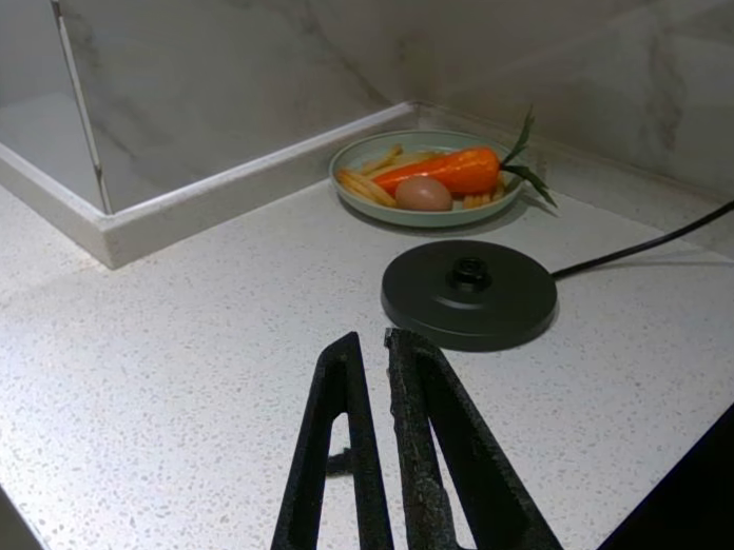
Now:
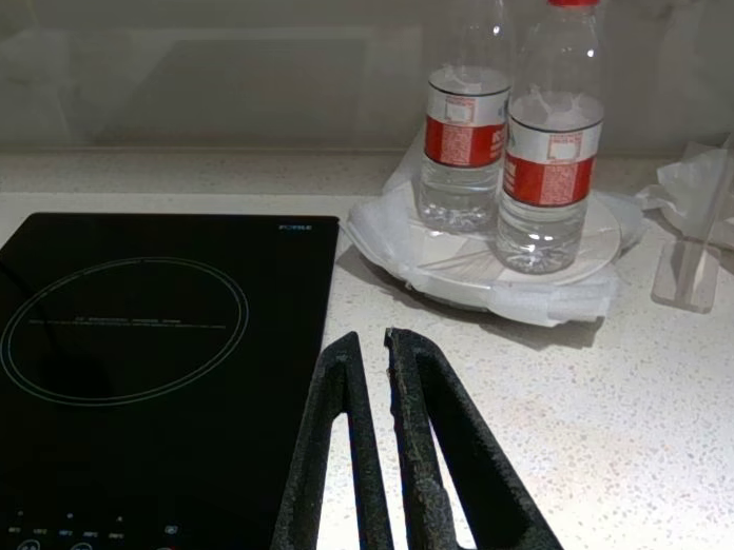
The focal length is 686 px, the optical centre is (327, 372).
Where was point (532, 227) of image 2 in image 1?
out of view
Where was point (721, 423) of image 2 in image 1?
out of view
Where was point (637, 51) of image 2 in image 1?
out of view
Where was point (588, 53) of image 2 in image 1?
out of view
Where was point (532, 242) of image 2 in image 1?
out of view
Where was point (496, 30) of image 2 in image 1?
out of view
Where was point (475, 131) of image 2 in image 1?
out of view
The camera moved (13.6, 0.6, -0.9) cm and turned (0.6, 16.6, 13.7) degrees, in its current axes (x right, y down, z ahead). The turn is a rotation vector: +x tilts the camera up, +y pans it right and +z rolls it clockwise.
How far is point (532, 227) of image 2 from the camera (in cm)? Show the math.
Match in image 1: out of view, so can't triangulate
Estimated depth ≈ 49.3 cm
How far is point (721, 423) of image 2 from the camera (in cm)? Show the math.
Match in image 1: out of view, so can't triangulate
Estimated depth ≈ 43.5 cm
